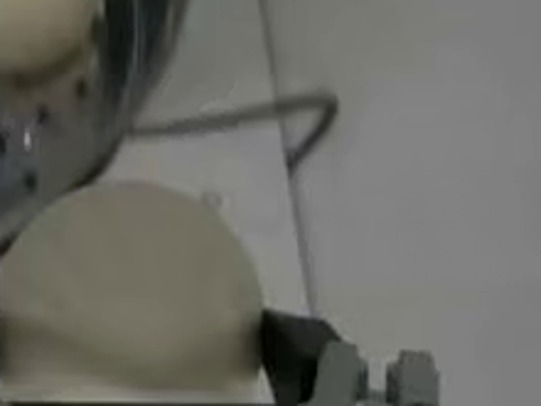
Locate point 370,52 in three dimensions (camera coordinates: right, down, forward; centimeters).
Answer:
(7.5, -12.0, 66.4)

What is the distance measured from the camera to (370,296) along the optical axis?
1.931 feet

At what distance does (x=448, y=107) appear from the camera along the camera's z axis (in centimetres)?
67.5

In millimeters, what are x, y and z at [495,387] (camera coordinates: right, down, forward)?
(146, 123, 604)

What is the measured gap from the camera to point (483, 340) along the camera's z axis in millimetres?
614

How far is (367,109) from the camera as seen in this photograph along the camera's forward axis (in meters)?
0.64

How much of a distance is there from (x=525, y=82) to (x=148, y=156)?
0.33m

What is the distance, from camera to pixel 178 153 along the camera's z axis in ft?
1.86

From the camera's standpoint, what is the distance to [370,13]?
2.223ft

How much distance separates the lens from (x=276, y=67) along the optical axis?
24.53 inches

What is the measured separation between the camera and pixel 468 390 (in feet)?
1.95

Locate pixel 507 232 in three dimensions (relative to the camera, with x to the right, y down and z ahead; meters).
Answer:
(0.170, 0.020, 0.655)

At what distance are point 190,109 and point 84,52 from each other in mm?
223

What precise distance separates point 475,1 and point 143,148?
0.34 metres

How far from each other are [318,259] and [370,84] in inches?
6.12

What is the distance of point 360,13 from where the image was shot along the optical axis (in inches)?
26.51
